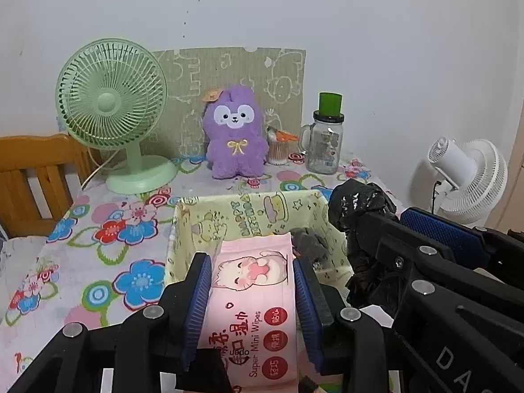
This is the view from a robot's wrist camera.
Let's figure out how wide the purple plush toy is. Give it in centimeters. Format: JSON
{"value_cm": 12.7}
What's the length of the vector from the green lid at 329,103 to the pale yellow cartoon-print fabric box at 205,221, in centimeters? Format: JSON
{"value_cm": 38.3}
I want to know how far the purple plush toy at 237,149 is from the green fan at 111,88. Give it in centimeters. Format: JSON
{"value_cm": 29.1}
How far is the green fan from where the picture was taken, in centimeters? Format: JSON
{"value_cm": 40.0}
